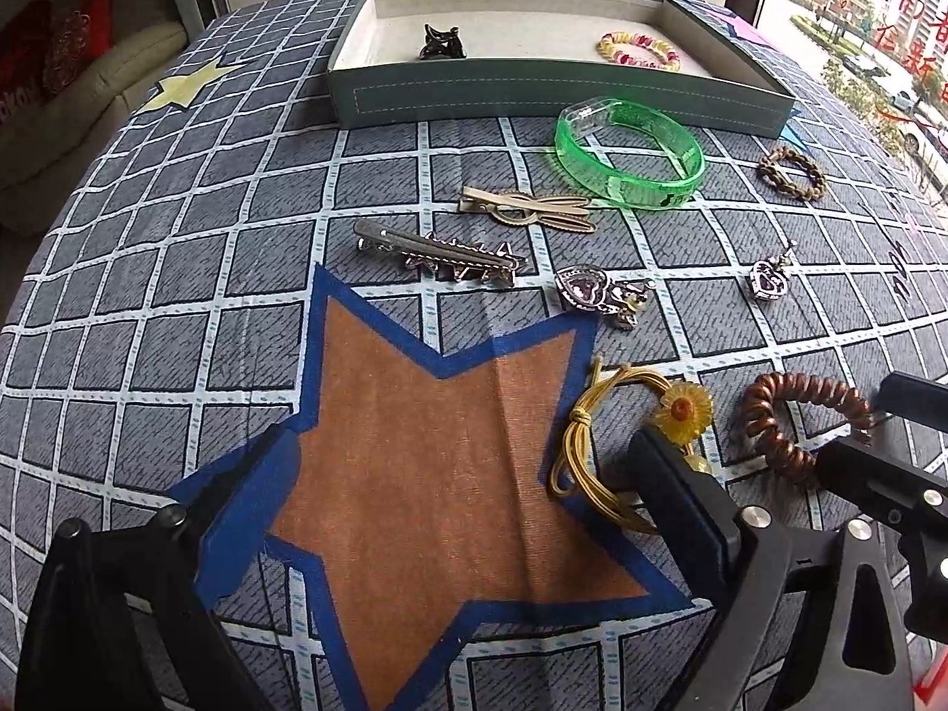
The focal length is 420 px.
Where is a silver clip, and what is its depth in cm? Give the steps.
Position in the image: (430, 253)
Edge pixels: (358, 240), (519, 268)
Size in pixels = sqrt((519 - 358)**2 + (268 - 240)**2) = 163 px
Real size ~ 6.2 cm
Depth = focal length * real size / size in pixels = 420 * 6.2 / 163 = 16.0 cm
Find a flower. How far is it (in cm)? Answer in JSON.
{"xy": [686, 411], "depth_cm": 10.6}
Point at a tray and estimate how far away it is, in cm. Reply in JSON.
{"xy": [528, 36], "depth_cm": 26.8}
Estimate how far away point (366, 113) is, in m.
0.196
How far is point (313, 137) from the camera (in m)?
0.203
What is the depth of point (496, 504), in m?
0.107
